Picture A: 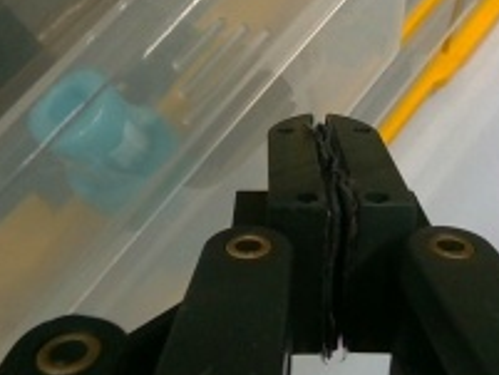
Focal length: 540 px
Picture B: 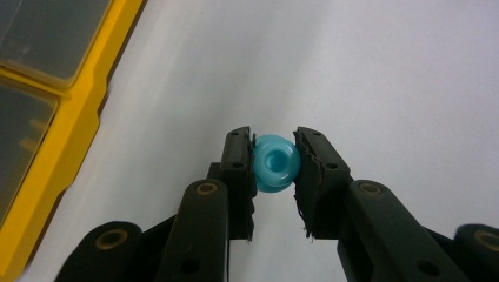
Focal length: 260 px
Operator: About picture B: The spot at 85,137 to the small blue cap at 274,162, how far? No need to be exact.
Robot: 15 centimetres.
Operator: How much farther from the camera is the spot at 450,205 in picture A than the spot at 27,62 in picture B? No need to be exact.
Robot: 19 centimetres.
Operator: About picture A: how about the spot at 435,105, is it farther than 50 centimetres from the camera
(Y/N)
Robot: N.
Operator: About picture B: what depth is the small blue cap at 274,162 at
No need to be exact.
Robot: 10 centimetres.
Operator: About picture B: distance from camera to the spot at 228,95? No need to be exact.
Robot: 18 centimetres.
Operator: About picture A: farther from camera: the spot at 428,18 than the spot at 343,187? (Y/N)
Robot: Y.
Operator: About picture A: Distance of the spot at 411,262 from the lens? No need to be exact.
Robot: 7 centimetres.
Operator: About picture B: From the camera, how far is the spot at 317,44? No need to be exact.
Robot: 18 centimetres.
